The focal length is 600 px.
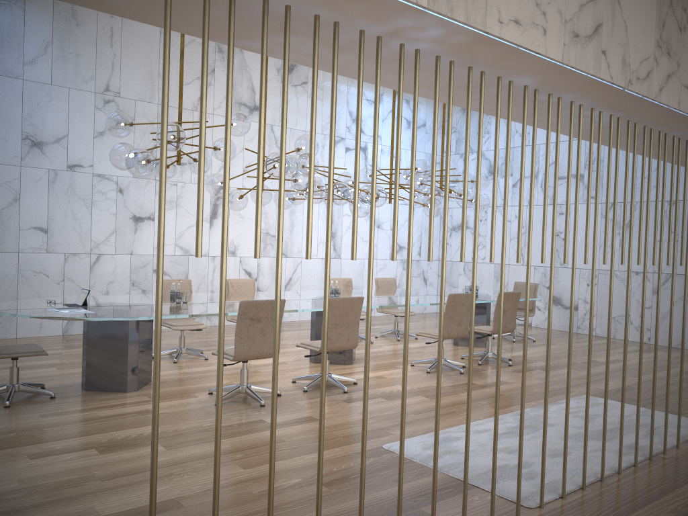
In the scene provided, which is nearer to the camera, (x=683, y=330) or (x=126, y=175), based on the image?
(x=683, y=330)

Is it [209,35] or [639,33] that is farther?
[639,33]

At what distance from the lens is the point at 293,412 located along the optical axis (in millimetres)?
5385

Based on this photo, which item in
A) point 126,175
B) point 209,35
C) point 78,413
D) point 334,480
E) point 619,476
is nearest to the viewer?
point 209,35

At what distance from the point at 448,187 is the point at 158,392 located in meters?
1.66

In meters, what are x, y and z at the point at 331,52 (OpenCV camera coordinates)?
(-0.06, -1.04, 3.00)

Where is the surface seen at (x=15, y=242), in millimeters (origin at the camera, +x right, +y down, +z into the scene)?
(-4752, -219, 8627)

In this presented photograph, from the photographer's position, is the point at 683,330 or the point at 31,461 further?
the point at 683,330

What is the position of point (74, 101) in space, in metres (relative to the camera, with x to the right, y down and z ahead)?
(-4.10, -2.37, 9.05)

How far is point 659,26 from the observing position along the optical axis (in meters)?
3.69

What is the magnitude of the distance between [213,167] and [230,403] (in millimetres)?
5871

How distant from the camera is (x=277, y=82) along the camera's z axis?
11289 mm

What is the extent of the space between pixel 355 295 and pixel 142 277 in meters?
3.81

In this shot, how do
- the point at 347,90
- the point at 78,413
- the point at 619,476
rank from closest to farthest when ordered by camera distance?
the point at 619,476
the point at 78,413
the point at 347,90

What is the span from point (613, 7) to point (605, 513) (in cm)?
292

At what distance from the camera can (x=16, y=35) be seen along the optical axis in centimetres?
853

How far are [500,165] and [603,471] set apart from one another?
9.73m

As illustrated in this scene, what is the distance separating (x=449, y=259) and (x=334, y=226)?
10.8 ft

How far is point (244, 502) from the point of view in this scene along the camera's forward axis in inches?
138

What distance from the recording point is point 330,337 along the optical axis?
20.2 feet

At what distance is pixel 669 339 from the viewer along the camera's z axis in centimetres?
460

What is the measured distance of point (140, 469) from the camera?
394 cm

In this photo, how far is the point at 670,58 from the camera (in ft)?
12.5
